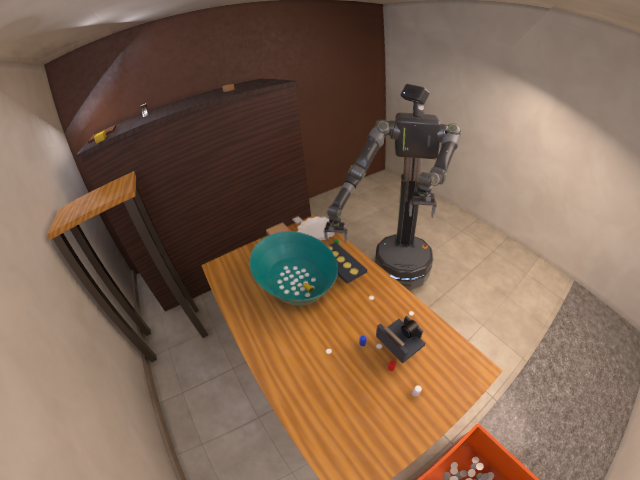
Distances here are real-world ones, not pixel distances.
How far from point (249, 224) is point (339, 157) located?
1763 mm

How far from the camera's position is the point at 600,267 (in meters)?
1.839

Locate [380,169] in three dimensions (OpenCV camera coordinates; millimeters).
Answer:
(925, -1078, 4217)

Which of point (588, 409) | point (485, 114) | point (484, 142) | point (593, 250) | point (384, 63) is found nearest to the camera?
point (588, 409)

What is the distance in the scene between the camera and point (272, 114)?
207.6cm

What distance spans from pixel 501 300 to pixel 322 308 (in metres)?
1.780

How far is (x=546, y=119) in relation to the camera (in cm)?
188.6

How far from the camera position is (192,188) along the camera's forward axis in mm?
2021

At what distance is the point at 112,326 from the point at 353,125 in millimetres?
3454

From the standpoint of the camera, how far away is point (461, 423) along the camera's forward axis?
56.82 inches

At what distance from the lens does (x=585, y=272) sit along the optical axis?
2015 millimetres

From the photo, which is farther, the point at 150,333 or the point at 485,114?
the point at 485,114

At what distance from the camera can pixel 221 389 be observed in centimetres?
180.3

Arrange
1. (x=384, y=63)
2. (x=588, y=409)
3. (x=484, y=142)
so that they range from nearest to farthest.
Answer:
(x=588, y=409) < (x=484, y=142) < (x=384, y=63)

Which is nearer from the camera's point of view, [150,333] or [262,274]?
[262,274]

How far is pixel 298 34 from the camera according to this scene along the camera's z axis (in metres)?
2.496

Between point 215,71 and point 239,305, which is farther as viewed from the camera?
point 215,71

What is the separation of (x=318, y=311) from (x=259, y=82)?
202.3 cm

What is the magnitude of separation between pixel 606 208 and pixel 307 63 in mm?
3379

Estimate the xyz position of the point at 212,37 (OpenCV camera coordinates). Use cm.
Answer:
(-100.9, -190.1, 208.2)

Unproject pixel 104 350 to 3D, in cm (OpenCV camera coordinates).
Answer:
(-135.7, 69.6, 134.7)

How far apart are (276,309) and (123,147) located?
1.497m

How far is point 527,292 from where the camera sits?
2.177 meters
